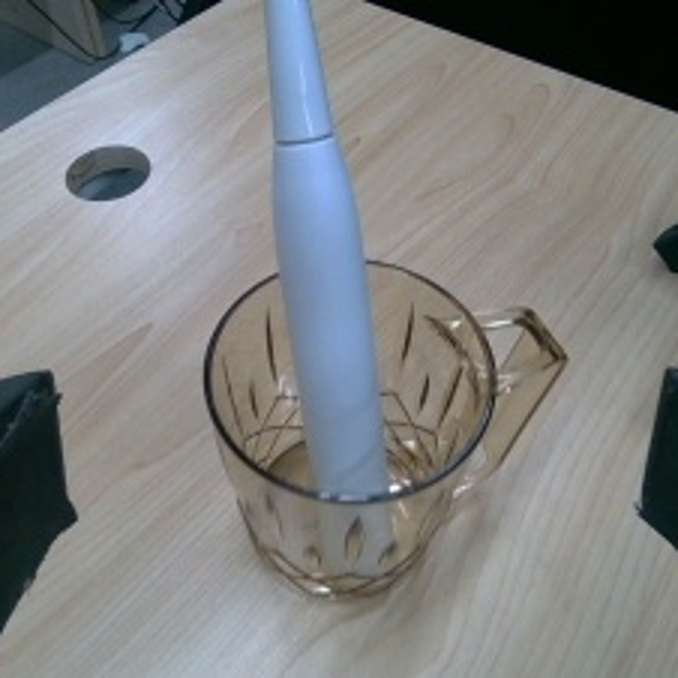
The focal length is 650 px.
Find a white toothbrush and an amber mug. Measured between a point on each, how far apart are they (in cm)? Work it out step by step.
White toothbrush: pixel (325, 301), depth: about 16.9 cm
Amber mug: pixel (427, 409), depth: about 22.5 cm
Offset across the image: about 5.0 cm
Depth offset = 22.5 - 16.9 = 5.6 cm
Straight-line distance = sqrt(offset across the image^2 + depth offset^2) = sqrt(5.0^2 + 5.6^2) = 7.5 cm
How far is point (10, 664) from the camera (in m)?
0.226
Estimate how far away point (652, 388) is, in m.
0.281
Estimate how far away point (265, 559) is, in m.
0.236
